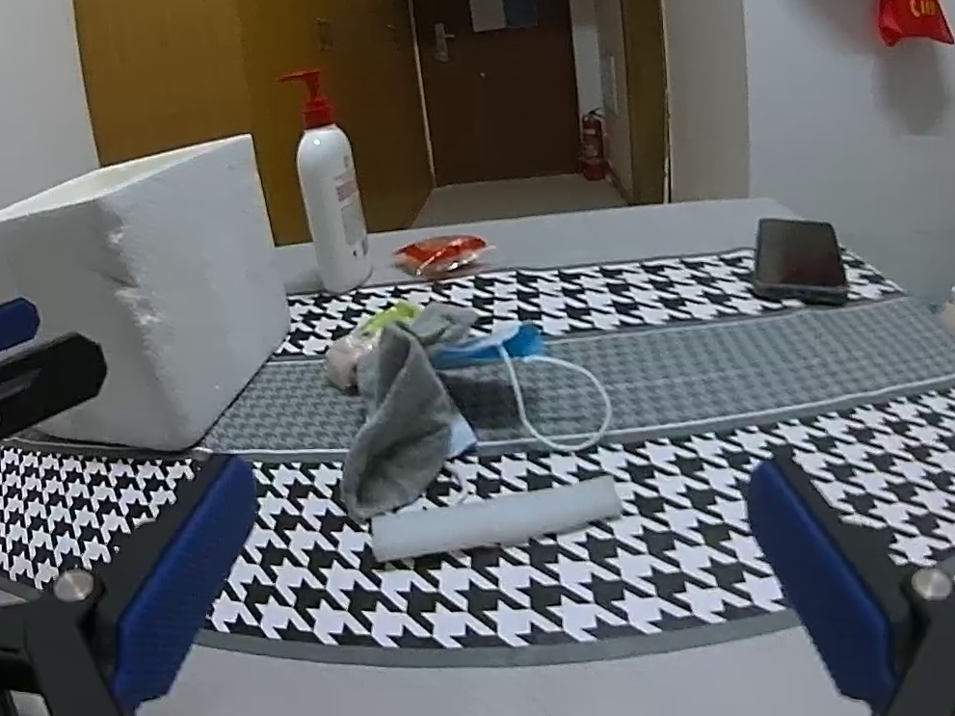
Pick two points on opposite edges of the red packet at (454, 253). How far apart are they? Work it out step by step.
Real size ≈ 8.7 cm
Edge pixels: (397, 264), (487, 247)
Apparent size = √((487 - 397)² + (264 - 247)²) = 92 px
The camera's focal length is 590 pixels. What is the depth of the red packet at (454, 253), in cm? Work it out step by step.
Distance from the camera = focal length · real size / apparent size = 590 · 8.7 / 92 = 55.8 cm
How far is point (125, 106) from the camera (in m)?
1.444
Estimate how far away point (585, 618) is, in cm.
19.6
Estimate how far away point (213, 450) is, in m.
0.317
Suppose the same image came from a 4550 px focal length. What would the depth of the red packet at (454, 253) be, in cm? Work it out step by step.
Distance from the camera = focal length · real size / apparent size = 4550 · 8.7 / 92 = 430.3 cm
